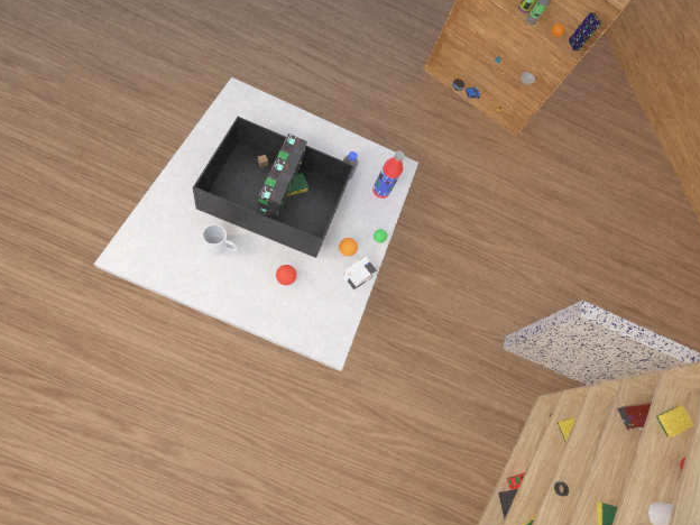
[request] Camera distance of the mug at (215, 237)?
[reply] About 4.3ft.
[request] Give me the range from the camera to the bottle at (388, 175).
[reply] About 4.6ft.
[request] nearer the camera? the box at (282, 176) or point (111, 184)
[reply] The box at (282, 176).
[request] At what distance from the camera does point (311, 99) appear?
[reply] About 9.0ft.
[request] Compute the depth of point (242, 460) in camera coordinates.
[reply] About 6.0ft.
